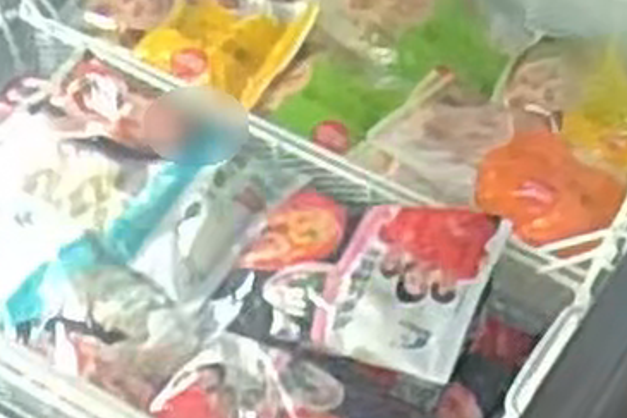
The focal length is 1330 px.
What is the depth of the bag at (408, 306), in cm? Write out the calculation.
Edge pixels: (443, 206), (380, 369)
Physical size ≈ 14.1 cm
Size in the image = √((443 - 380)² + (369 - 206)²) = 175 px
Depth = focal length · physical size / size in the image = 1330 · 14.1 / 175 = 107.2 cm
